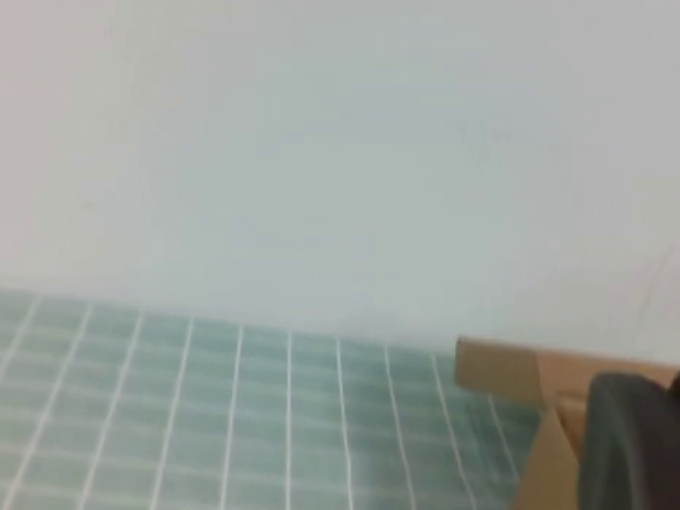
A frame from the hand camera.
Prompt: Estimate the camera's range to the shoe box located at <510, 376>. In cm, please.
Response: 63.5 centimeters

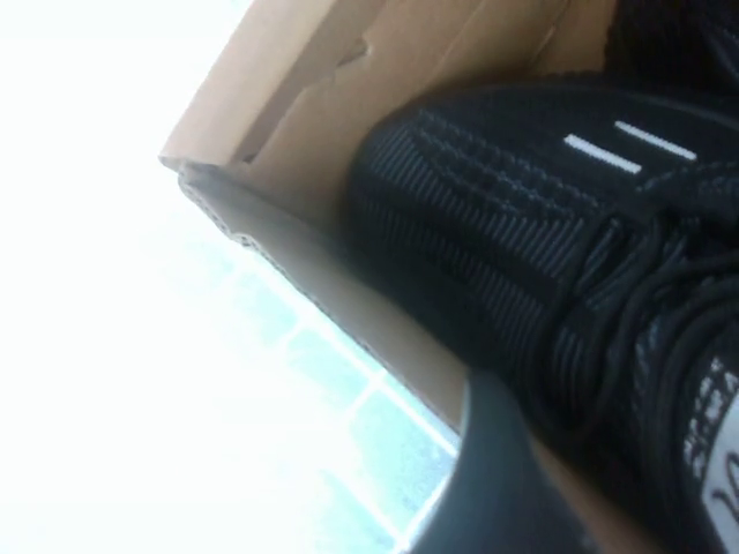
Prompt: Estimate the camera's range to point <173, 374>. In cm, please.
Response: 36.3 centimeters

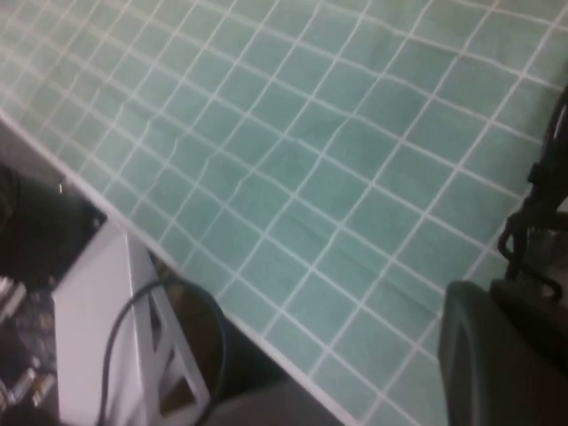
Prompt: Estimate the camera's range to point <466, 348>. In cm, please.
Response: 10.2 centimeters

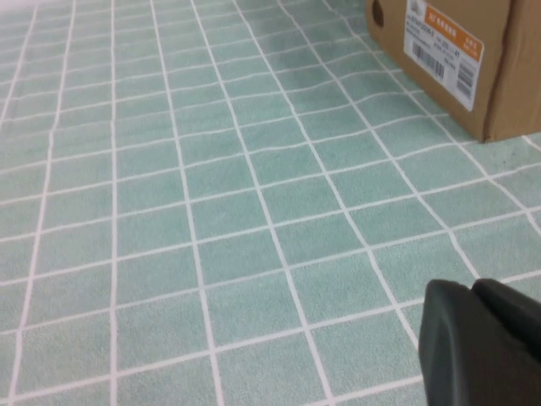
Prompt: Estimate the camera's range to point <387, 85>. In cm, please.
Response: 41.2 centimeters

